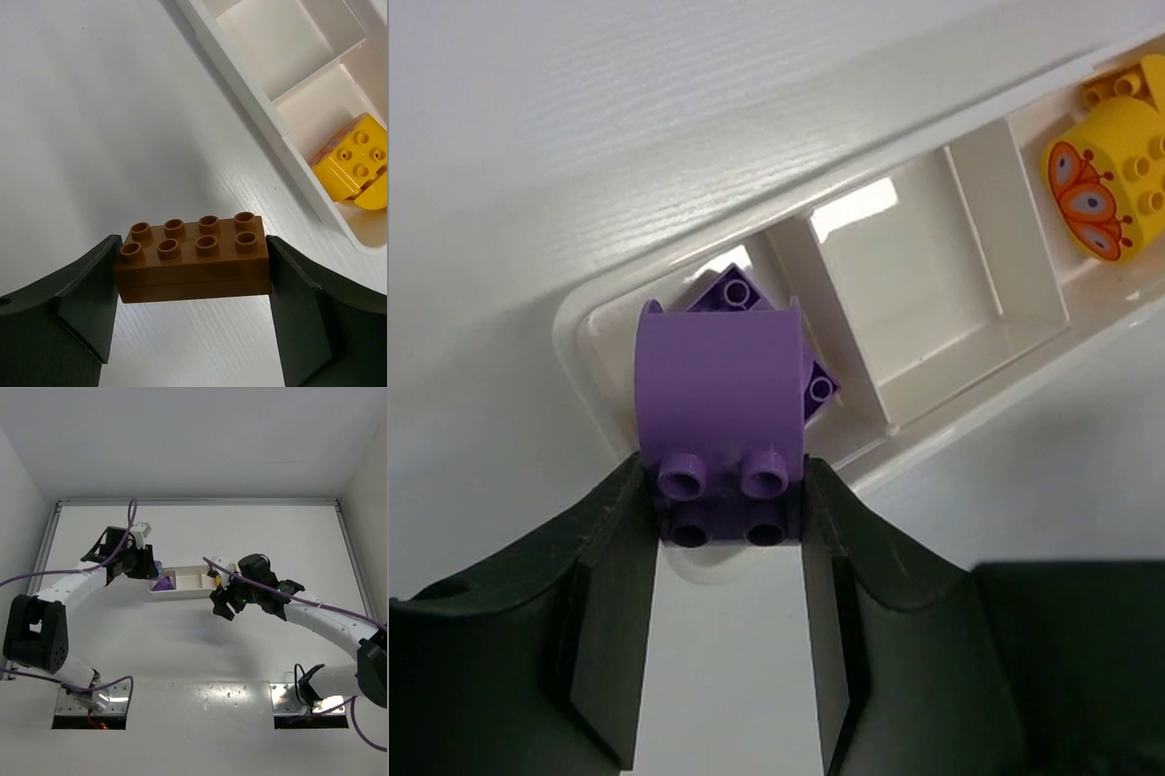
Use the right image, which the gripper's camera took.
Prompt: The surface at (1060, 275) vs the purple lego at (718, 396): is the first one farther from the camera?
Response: Yes.

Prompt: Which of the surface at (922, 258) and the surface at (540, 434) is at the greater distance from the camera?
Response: surface at (922, 258)

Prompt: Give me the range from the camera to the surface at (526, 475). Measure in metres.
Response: 0.225

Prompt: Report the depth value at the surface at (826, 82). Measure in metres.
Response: 0.247

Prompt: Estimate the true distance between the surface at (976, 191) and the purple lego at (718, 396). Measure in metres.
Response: 0.183

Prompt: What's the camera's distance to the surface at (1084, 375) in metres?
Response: 0.313

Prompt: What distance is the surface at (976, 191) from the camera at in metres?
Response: 0.261

